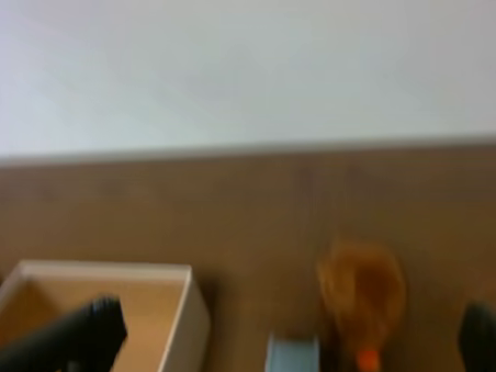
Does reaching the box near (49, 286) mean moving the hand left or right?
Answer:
Left.
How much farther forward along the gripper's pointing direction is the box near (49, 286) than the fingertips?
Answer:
I'd say 23.0 cm.
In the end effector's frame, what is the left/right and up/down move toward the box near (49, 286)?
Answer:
Move the gripper 25.5 cm left and 17.4 cm down.
